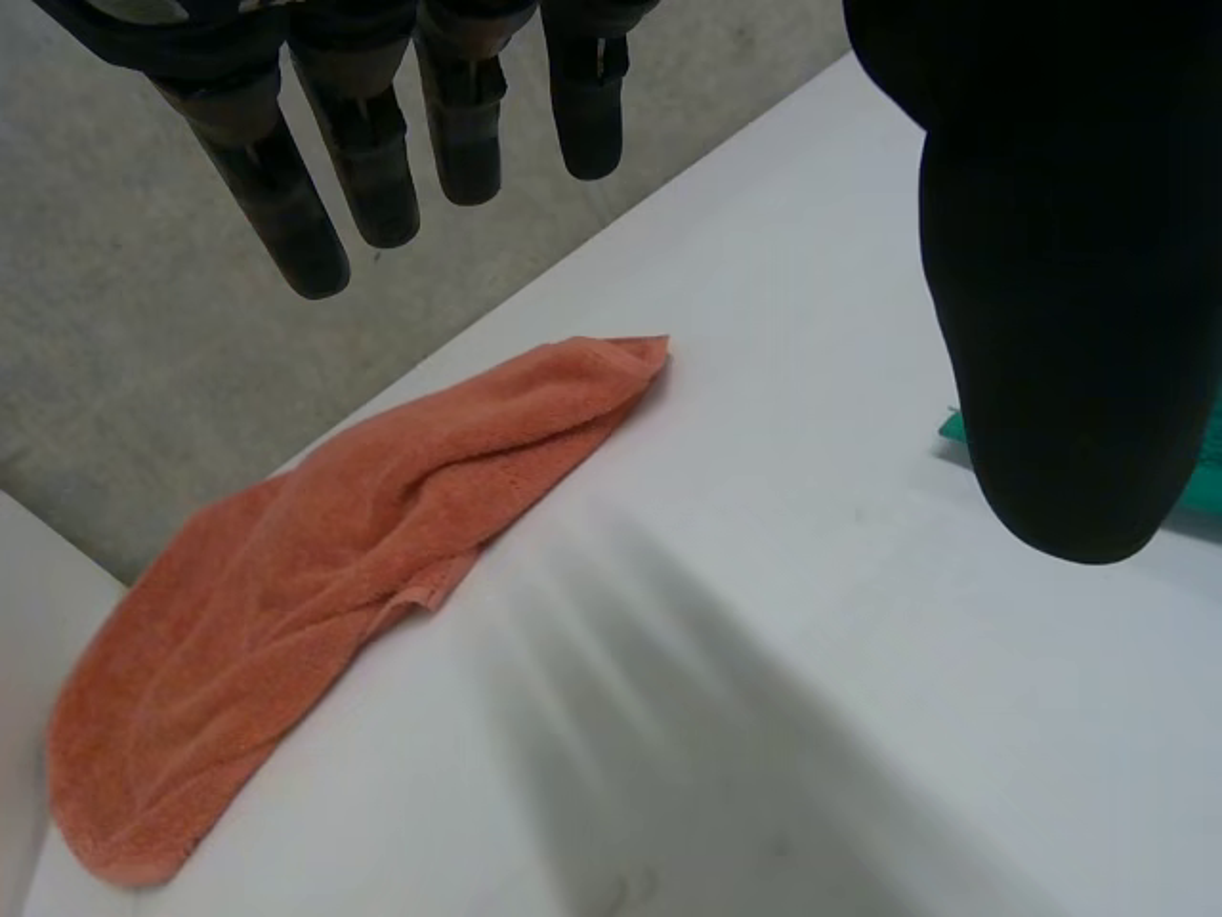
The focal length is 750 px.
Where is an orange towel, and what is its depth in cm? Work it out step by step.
Location: (327, 575)
Edges: (57, 822), (526, 351)
Size in pixels = √((526 - 57)² + (822 - 351)²) = 665 px
Real size ≈ 33.7 cm
Distance = focal length × real size / size in pixels = 750 × 33.7 / 665 = 38.0 cm
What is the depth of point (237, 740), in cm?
34.1
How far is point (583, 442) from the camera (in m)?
0.401
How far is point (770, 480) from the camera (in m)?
0.317
